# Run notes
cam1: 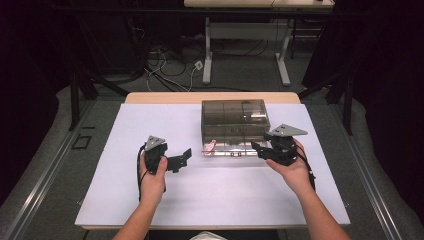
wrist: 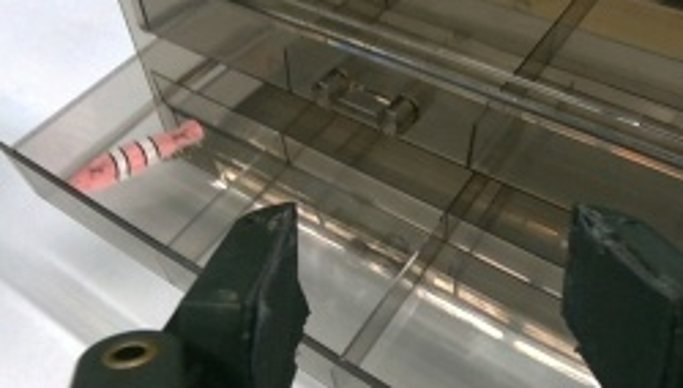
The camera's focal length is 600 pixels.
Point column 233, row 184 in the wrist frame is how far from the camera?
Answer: 28.2 centimeters.
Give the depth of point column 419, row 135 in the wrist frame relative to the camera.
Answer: 18.9 centimeters.
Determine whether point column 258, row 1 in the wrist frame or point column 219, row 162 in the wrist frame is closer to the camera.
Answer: Point column 258, row 1 in the wrist frame.
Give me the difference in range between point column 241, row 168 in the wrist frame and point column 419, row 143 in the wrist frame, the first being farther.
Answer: 7.6 centimeters.
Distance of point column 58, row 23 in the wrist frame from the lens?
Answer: 39.0 centimeters.
